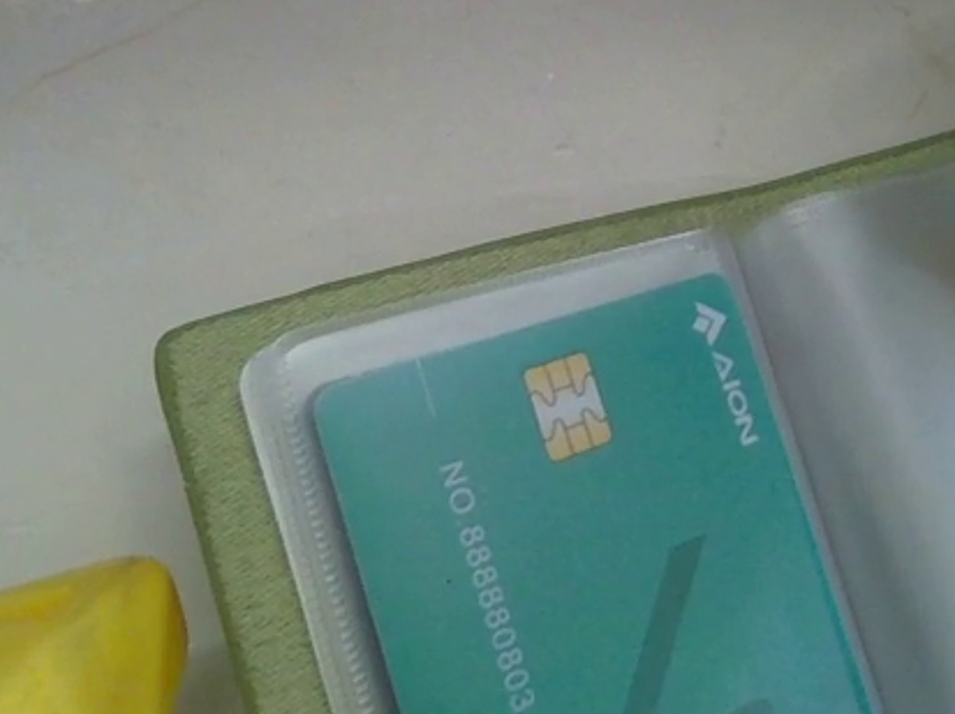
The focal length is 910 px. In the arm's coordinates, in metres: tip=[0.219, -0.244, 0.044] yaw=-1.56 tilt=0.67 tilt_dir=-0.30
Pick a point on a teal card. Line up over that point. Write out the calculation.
Teal card: pixel (600, 590)
Spot straight below the gripper: (565, 586)
Offset right in the picture ~ 0.005 m
Offset up in the picture ~ 0.000 m
Picture right, in the arm's axes = (cos(yaw), sin(yaw)) = (cos(-1.56), sin(-1.56)) = (0.011, -1.000)
Picture up, in the arm's axes = (-sin(yaw), cos(yaw)) = (1.000, 0.011)
Move = offset right * picture right + offset up * picture up = 0.005 * (0.011, -1.000) + 0.000 * (1.000, 0.011) = (0.000, -0.005) m
Target = tip + move = (0.219, -0.244) + (0.000, -0.005) = (0.219, -0.249) m
Distance to move = sqrt(0.000**2 + (-0.005)**2) = 0.005 m
Lined up already (within 0.02 m)? 0.005 < 0.02, so yes
